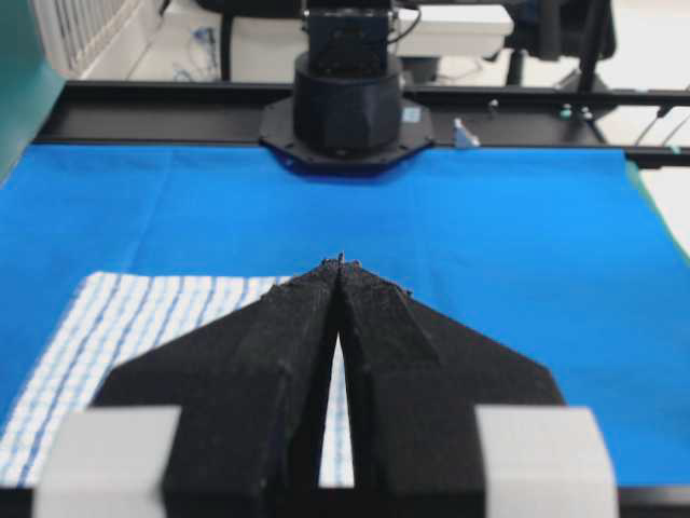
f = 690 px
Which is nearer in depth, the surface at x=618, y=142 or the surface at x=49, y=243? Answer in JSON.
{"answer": "surface at x=49, y=243"}
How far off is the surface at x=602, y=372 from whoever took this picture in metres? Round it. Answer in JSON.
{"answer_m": 0.10}
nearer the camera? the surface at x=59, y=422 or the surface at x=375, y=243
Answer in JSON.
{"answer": "surface at x=59, y=422"}
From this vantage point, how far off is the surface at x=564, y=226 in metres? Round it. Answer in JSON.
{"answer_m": 0.63}
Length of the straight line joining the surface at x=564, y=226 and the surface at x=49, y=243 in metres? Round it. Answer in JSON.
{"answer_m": 0.47}
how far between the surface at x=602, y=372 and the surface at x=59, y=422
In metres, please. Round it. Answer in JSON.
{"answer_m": 0.08}
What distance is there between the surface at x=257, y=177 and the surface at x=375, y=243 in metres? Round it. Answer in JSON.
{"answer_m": 0.16}
